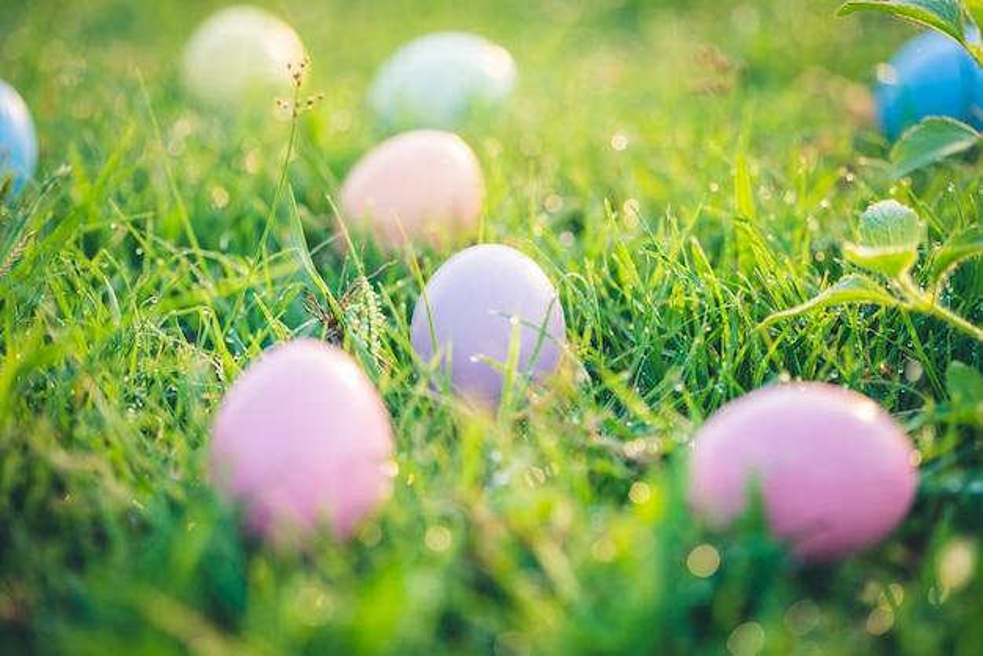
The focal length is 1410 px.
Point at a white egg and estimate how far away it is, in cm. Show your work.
Pixel: (442, 80)
Opposite edges: (369, 99), (514, 63)
Apparent size = √((514 − 369)² + (99 − 63)²) = 149 px
True size ≈ 6.2 cm
Depth = focal length × true size ÷ apparent size = 1410 × 6.2 ÷ 149 = 58.7 cm
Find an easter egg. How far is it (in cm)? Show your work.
Pixel: (806, 468)
Opposite edges: (691, 451), (917, 484)
Apparent size = √((917 − 691)² + (484 − 451)²) = 228 px
True size ≈ 5.2 cm
Depth = focal length × true size ÷ apparent size = 1410 × 5.2 ÷ 228 = 32.2 cm
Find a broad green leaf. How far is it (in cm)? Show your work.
Pixel: (839, 297)
Opposite edges: (759, 325), (883, 287)
Apparent size = √((883 − 759)² + (325 − 287)²) = 130 px
True size ≈ 3.3 cm
Depth = focal length × true size ÷ apparent size = 1410 × 3.3 ÷ 130 = 35.8 cm
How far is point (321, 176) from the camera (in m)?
0.519
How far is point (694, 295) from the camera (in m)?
0.405
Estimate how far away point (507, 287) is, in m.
0.381
